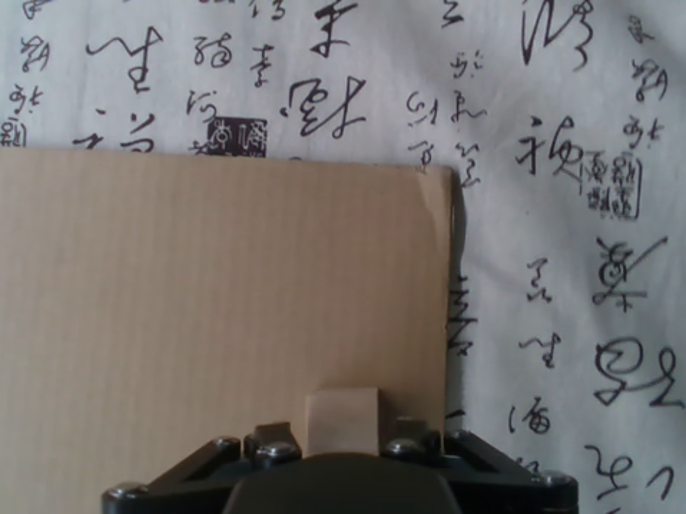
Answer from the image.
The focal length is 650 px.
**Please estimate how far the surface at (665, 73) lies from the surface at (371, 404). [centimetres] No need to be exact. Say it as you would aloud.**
twenty centimetres

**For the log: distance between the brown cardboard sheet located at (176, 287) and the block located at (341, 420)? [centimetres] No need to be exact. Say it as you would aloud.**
ten centimetres

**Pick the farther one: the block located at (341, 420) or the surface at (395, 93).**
the surface at (395, 93)

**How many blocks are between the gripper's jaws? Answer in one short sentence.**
There is one block between the jaws.

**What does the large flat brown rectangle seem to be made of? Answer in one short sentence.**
It seems to be made of cardboard.

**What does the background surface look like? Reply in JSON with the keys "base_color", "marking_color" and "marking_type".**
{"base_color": "white", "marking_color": "black", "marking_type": "East Asian calligraphy"}

